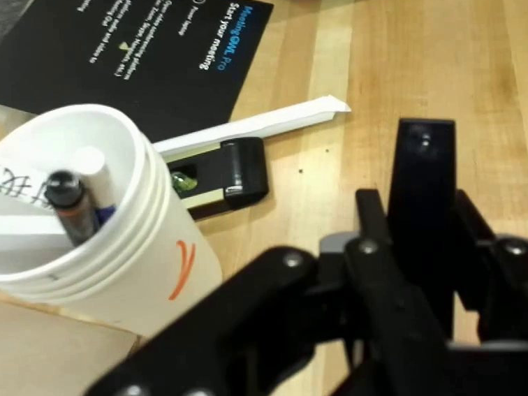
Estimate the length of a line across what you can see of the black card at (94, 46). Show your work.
Actual size ≈ 17.4 cm
Edges: (13, 27), (244, 82)
Size in pixels = sqrt((244 - 13)^2 + (82 - 27)^2) = 237 px
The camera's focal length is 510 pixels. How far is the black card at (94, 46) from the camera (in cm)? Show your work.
Depth = focal length * actual size / size in pixels = 510 * 17.4 / 237 = 37.4 cm
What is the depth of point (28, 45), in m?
0.37
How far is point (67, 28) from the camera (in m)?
0.38
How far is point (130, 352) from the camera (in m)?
0.27
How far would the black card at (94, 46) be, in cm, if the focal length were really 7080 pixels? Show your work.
Depth = focal length * actual size / size in pixels = 7080 * 17.4 / 237 = 519.8 cm
